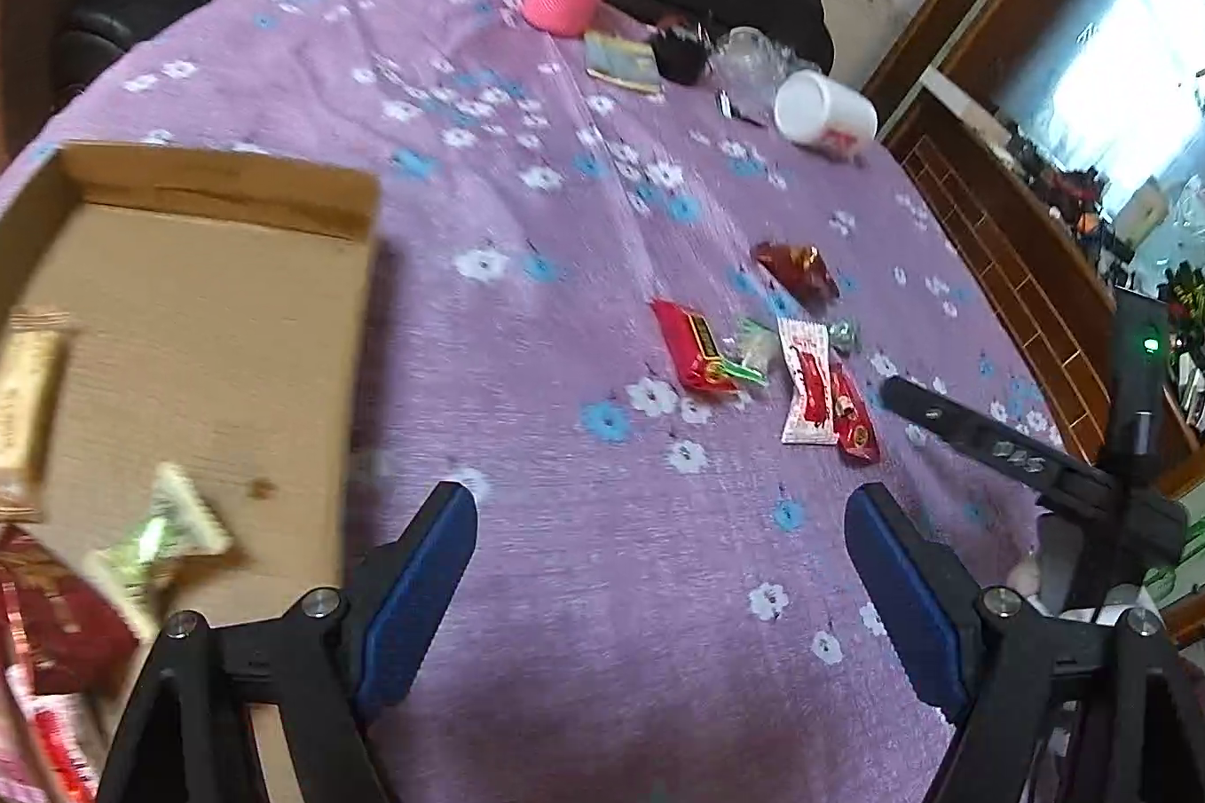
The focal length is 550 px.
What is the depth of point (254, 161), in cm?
19.4
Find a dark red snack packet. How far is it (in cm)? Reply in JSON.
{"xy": [850, 413], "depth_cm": 30.8}
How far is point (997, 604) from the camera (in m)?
0.068
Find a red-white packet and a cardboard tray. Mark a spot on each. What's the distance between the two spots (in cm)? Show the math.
Red-white packet: pixel (806, 341), depth ≈ 31.6 cm
Cardboard tray: pixel (209, 277), depth ≈ 18.6 cm
Offset in the image plane ≈ 29.5 cm
Depth offset = 31.6 - 18.6 = 13.0 cm
Straight-line distance = √(offset in the image plane² + depth offset²) = √(29.5² + 13.0²) = 32.2 cm
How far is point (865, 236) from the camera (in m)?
0.522
